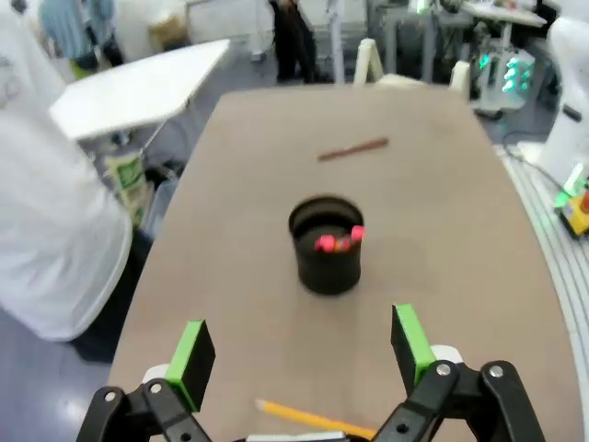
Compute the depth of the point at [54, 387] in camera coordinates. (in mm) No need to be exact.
1263 millimetres
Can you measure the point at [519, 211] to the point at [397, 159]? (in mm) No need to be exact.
232 millimetres
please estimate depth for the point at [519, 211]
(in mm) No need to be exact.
457 millimetres
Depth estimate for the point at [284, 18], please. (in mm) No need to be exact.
2074 millimetres
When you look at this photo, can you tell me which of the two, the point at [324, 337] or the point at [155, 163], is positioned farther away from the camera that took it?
the point at [155, 163]
